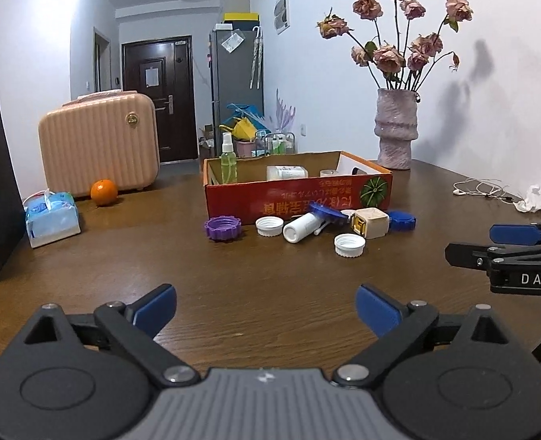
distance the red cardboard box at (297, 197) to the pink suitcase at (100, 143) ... 0.480 m
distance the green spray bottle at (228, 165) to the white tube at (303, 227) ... 0.270 m
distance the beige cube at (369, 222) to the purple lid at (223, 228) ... 0.209 m
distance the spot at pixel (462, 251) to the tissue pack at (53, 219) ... 0.565 m
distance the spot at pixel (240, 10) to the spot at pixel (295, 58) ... 1.876 m
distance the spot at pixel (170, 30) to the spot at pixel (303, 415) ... 5.221 m
